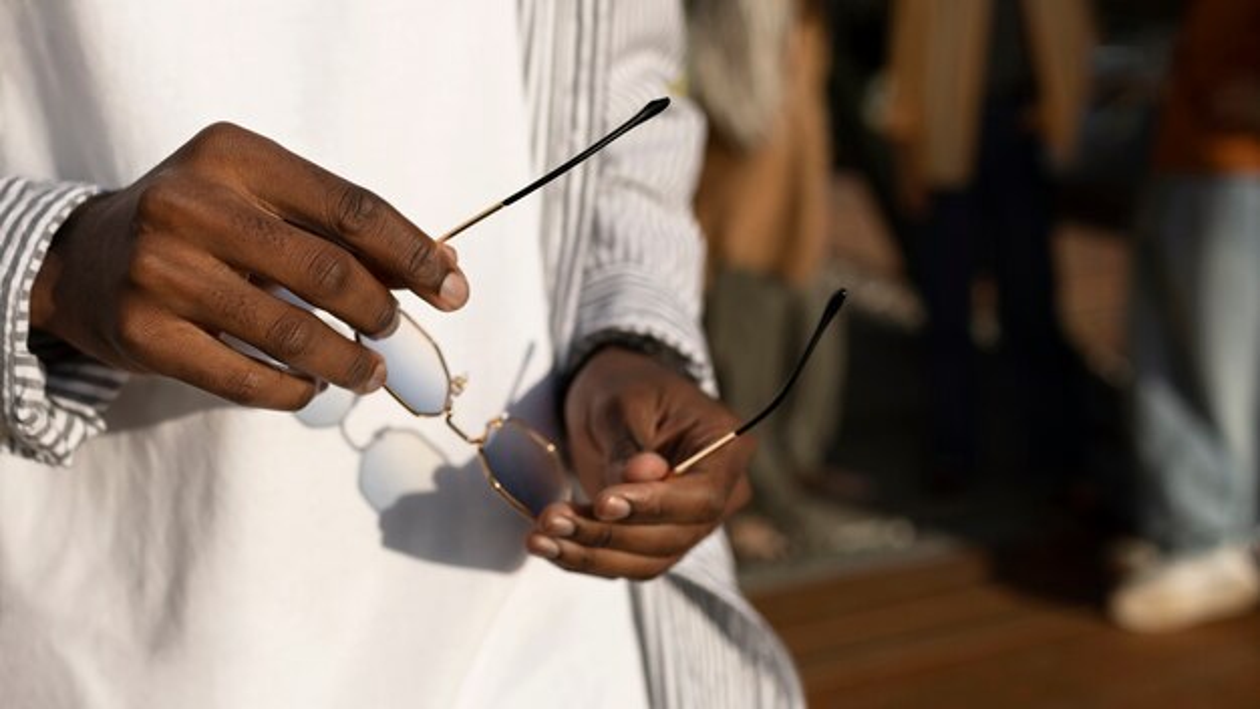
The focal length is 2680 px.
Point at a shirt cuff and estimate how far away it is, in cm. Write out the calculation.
Pixel: (641, 321)
Opposite edges: (582, 299), (707, 353)
Size in the image = sqrt((707 - 582)^2 + (353 - 299)^2) = 136 px
Actual size ≈ 5.6 cm
Distance = focal length * actual size / size in the image = 2680 * 5.6 / 136 = 110.4 cm
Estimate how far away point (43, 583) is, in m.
1.051
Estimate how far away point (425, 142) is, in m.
1.057
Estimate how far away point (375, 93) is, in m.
1.048
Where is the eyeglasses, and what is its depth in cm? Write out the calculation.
Pixel: (506, 434)
Opposite edges: (413, 413), (844, 297)
Size in the image = sqrt((844 - 413)^2 + (413 - 297)^2) = 446 px
Actual size ≈ 17.6 cm
Distance = focal length * actual size / size in the image = 2680 * 17.6 / 446 = 105.8 cm
